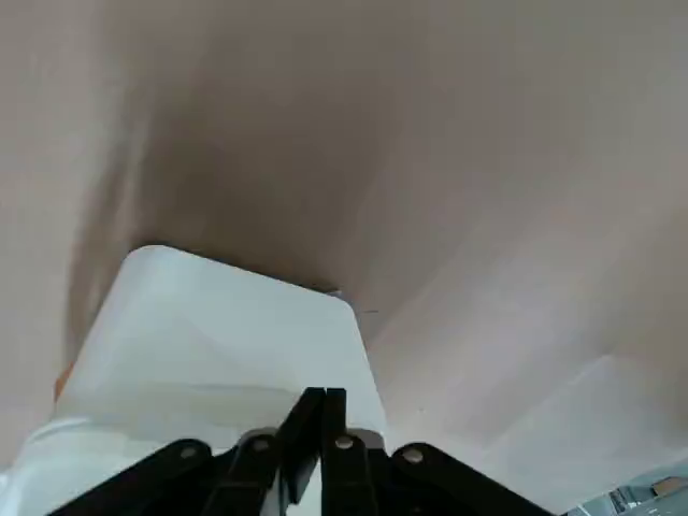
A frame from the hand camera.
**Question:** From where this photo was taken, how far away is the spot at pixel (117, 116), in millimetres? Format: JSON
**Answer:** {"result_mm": 167}

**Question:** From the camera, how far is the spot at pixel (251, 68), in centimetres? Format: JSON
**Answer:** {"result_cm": 16.3}

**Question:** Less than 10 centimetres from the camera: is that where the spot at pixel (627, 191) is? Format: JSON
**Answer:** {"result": false}

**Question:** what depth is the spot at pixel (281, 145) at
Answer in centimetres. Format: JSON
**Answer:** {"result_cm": 18.5}

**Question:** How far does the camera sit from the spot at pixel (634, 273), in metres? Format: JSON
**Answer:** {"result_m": 0.280}

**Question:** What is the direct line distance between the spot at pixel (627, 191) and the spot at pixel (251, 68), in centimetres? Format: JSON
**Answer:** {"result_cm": 21.0}

